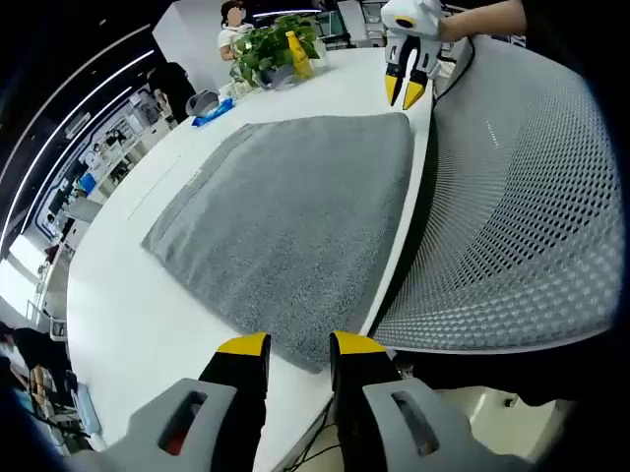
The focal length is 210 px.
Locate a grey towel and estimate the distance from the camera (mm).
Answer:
(285, 210), 225 mm

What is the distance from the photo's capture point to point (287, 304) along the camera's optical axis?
6.59 inches

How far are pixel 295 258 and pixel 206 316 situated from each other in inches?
4.25

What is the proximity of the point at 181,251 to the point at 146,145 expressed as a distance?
8.893 ft

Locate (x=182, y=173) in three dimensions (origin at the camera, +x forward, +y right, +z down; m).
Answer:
(0.395, -0.282, -0.149)

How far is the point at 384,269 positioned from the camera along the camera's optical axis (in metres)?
0.162

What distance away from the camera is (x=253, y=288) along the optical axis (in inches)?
7.19

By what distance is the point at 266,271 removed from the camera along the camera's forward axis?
0.189m

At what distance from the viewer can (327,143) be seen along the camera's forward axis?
28.2cm

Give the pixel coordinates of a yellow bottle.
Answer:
(295, 54)

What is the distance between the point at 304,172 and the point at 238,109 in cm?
52.3

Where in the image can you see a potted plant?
(267, 44)

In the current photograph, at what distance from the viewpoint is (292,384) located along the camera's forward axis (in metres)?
0.128

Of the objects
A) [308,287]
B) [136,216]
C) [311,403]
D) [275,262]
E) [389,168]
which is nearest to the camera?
[311,403]

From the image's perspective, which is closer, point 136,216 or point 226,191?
point 226,191

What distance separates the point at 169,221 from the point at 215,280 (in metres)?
0.179

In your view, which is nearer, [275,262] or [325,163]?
[275,262]

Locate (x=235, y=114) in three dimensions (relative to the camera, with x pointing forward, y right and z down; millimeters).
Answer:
(540, -223, -390)

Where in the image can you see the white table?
[129,314]

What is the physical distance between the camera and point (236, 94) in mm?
688

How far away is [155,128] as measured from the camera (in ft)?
5.938
